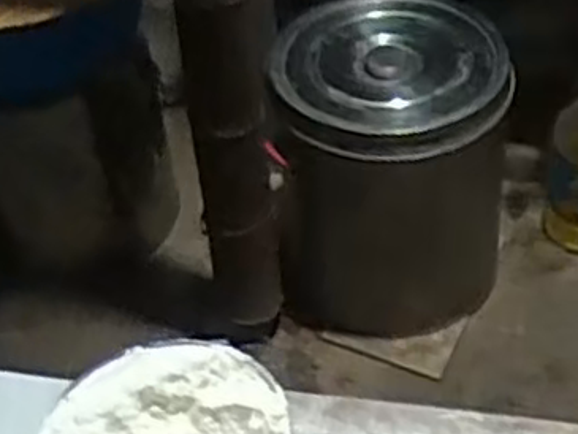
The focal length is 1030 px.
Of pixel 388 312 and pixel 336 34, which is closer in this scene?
pixel 336 34

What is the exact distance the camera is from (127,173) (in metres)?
1.851

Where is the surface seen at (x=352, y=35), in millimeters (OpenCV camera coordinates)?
(103, -295, 1664)

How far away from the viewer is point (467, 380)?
1.749 meters

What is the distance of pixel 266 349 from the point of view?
1.860 meters

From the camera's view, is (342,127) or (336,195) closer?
(342,127)

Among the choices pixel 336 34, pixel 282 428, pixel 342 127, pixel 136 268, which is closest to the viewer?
pixel 282 428

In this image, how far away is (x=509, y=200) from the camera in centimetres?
199.1

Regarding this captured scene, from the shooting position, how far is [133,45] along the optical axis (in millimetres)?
1746

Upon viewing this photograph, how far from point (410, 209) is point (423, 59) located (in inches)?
11.95

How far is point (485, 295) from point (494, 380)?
7.84 inches

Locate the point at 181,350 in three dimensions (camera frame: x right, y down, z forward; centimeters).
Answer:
(-6.6, 8.1, 63.8)

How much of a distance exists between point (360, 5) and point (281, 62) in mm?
175

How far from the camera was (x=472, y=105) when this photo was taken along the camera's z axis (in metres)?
1.541

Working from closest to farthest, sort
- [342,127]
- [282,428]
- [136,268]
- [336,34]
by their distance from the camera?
1. [282,428]
2. [342,127]
3. [336,34]
4. [136,268]

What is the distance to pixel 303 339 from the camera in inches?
72.61

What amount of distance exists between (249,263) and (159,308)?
0.190 meters

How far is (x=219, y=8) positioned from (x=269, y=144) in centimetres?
34.5

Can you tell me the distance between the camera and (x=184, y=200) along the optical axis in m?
1.896

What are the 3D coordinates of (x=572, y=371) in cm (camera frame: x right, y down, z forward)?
(47.5, 25.7, 176.0)

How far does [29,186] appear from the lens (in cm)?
177.5

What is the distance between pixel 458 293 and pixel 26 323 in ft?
2.550

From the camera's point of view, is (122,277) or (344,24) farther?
(122,277)
